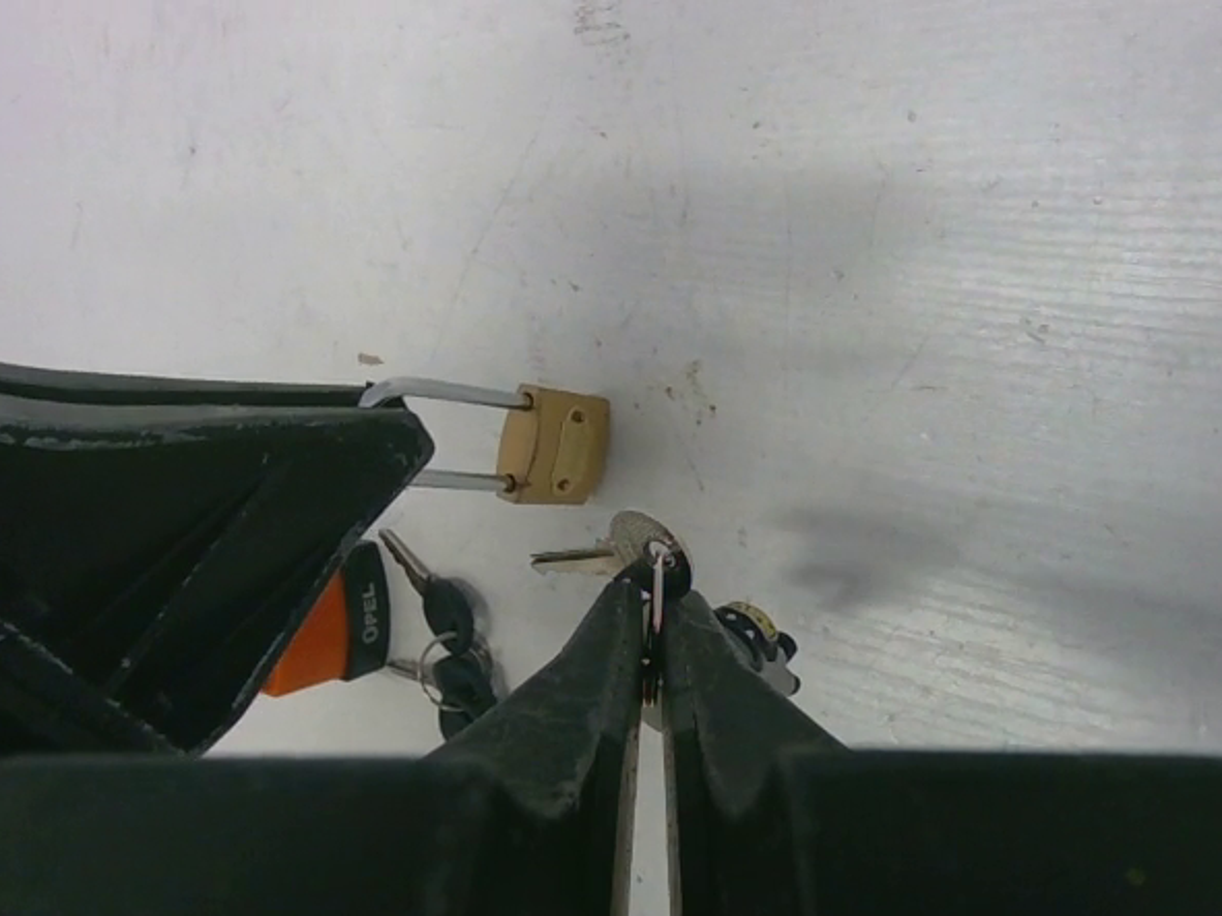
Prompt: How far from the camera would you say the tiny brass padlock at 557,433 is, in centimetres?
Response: 23.0 centimetres

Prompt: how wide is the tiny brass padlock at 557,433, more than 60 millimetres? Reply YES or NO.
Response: NO

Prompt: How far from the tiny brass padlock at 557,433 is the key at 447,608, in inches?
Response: 3.2 inches

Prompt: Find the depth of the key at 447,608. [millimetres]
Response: 278 millimetres

